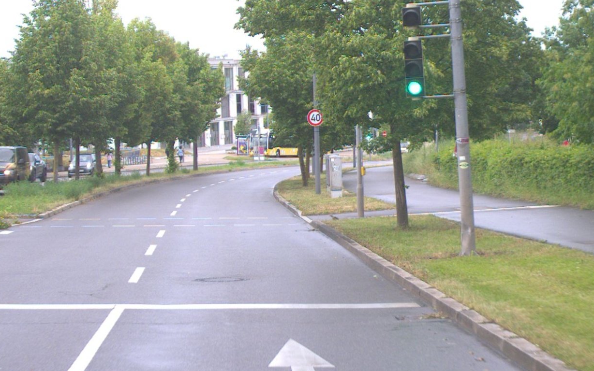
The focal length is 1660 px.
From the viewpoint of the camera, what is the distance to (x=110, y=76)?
197ft

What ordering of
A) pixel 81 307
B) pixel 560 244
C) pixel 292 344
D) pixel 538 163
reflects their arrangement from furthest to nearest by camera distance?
1. pixel 538 163
2. pixel 560 244
3. pixel 81 307
4. pixel 292 344

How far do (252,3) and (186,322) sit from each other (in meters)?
16.7

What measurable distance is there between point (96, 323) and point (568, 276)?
5.76m

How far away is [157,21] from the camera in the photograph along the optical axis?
7723 cm

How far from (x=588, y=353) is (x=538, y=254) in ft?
33.2

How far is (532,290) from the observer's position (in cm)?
1624

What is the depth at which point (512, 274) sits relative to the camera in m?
18.2

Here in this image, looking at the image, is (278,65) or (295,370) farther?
(278,65)

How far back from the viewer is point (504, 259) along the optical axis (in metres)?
21.0

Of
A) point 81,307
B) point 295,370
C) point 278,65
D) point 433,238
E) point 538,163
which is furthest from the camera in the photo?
point 278,65

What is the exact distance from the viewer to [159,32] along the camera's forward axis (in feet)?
255

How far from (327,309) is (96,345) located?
3965mm

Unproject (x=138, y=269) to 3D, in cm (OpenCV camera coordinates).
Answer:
(-201, 106, 2095)

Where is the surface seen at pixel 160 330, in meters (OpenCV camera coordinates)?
(-1.15, 1.22, 14.01)

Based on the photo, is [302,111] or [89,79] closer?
[89,79]

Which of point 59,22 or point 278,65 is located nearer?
point 59,22

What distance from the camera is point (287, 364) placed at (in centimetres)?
1172

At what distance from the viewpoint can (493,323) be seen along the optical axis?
1411 centimetres

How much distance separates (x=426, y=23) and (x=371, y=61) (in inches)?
47.3

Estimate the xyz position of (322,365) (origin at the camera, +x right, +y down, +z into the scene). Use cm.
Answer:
(19, 128, 1187)

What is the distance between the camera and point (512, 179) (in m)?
49.0

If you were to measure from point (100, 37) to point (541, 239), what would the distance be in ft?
124
